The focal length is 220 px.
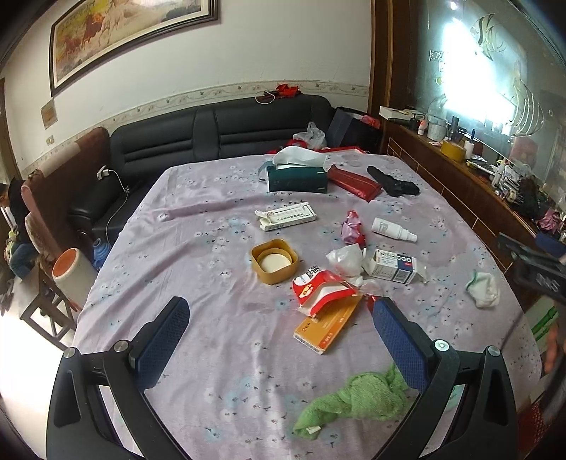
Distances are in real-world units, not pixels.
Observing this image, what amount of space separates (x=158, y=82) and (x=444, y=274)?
2027 millimetres

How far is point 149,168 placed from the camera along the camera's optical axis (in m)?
1.328

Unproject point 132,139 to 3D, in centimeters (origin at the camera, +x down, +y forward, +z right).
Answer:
(-73.1, 125.9, -114.9)

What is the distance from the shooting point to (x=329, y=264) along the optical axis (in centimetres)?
36.2

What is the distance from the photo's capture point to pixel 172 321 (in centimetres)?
9.0

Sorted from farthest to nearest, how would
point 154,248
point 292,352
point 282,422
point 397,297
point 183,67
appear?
point 183,67 → point 154,248 → point 397,297 → point 292,352 → point 282,422

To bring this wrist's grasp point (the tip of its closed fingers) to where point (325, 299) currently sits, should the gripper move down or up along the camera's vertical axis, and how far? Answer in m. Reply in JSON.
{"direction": "down", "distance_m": 0.042}

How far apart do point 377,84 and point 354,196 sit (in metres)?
1.152

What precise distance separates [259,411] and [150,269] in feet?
0.981

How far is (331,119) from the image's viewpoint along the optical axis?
1.258 m

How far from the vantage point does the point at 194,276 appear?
34.3 centimetres

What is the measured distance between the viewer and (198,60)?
3.791 feet

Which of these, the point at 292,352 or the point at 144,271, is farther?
the point at 144,271

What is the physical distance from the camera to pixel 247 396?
0.205 m

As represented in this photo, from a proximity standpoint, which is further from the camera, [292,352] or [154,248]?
[154,248]

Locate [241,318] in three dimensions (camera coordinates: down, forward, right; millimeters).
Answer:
(118, 289, -57)

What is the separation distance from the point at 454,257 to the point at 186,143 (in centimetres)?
157.6

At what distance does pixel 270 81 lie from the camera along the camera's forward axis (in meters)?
1.331

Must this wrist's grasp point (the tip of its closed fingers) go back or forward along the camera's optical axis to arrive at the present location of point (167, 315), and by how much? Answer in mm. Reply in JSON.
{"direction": "back", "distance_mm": 43}

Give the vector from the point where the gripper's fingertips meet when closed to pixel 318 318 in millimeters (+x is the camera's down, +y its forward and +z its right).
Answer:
(72, 133, 48)

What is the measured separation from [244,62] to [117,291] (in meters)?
1.659

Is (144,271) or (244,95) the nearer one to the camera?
(144,271)

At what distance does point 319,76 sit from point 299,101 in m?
0.316

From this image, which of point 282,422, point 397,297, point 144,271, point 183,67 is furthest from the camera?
point 183,67

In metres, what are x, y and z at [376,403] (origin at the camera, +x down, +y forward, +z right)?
(0.166, 0.151, 0.093)

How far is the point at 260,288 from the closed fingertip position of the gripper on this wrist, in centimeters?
20.7

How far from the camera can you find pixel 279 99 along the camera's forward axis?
1302mm
